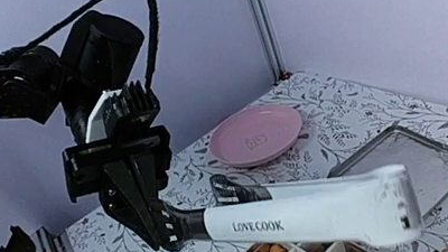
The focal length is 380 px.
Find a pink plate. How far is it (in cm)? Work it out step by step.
Pixel: (257, 134)
Endpoints: (213, 154), (300, 116)
Size in the image = √((300 − 213)² + (154 − 116)²) = 95 px
Real size ≈ 19.6 cm
Distance from the camera = focal length × real size / size in the image = 380 × 19.6 / 95 = 78.4 cm
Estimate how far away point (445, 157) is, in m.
0.576
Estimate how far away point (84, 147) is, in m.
0.305
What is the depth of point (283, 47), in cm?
101.7
